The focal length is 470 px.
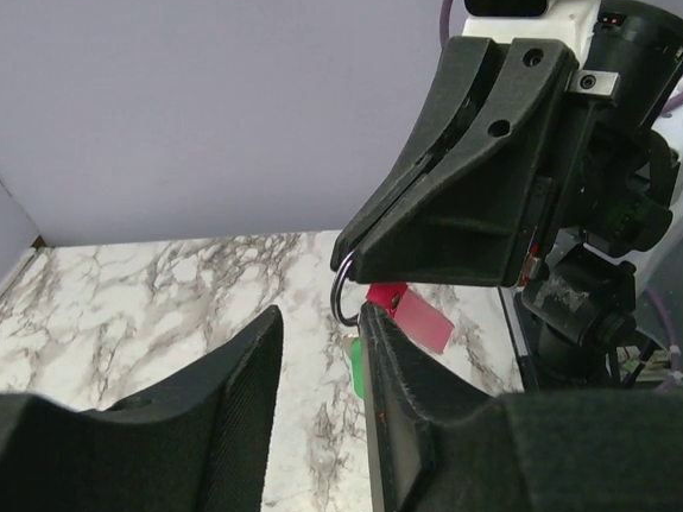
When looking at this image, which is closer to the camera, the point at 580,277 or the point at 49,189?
the point at 580,277

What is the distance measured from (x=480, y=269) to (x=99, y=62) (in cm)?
62.3

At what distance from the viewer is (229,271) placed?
2.204 ft

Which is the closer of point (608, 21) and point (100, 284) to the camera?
point (608, 21)

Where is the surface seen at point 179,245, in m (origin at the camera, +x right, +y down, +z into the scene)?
(-0.254, -0.017, 0.734)

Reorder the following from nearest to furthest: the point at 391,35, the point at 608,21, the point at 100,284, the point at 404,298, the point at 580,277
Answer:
the point at 404,298 < the point at 608,21 < the point at 580,277 < the point at 391,35 < the point at 100,284

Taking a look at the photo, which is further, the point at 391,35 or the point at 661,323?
the point at 391,35

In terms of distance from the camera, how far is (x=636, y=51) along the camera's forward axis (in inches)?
9.64

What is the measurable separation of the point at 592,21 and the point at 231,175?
593 millimetres

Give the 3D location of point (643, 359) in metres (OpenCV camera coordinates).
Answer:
(0.314, 0.107, 0.477)

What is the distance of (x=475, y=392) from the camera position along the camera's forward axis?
0.078m

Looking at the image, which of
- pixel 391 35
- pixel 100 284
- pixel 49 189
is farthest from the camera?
pixel 49 189

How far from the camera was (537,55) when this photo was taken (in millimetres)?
185

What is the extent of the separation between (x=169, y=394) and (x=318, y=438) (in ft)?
1.367

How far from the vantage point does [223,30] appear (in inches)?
23.01

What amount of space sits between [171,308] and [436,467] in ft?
2.059

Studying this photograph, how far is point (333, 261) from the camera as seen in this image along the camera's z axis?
0.531ft

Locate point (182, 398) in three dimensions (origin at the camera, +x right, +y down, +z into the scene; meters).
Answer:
(-0.026, 0.023, 0.076)

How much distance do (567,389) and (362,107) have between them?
1.414ft

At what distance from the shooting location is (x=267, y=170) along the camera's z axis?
2.342ft

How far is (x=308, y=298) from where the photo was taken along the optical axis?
0.610 m

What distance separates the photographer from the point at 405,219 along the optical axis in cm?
16.0

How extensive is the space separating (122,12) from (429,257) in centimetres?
58.5
